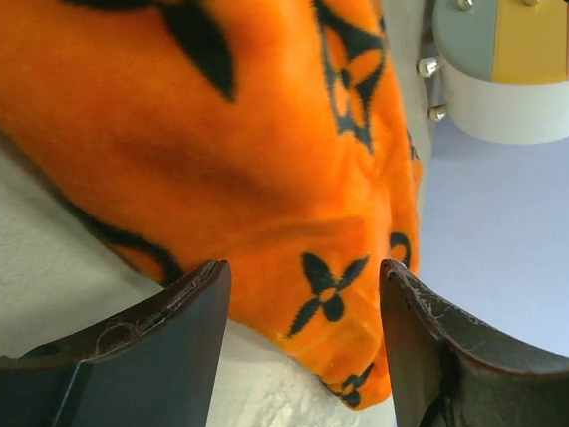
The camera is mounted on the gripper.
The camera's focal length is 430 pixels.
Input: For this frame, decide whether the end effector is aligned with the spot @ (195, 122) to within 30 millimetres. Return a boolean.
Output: False
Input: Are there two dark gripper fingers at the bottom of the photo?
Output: Yes, there are two.
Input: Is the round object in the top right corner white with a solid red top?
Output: No, its top is grey-green and yellow.
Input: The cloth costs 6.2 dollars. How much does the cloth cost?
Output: The cloth costs 6.2 dollars.
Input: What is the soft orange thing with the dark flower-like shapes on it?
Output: A piece of patterned fabric.
